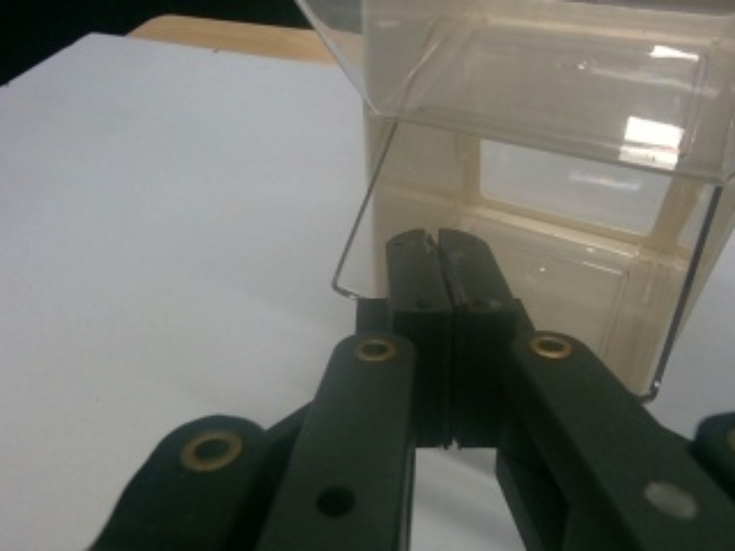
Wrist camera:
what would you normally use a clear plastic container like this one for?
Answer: it's normally used for storing things and keeping them together.
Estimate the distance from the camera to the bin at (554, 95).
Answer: Approximately 185 millimeters.
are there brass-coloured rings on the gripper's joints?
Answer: yes, there are
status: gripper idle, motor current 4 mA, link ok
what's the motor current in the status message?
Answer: 4 mA
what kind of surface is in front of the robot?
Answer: a plain white tabletop
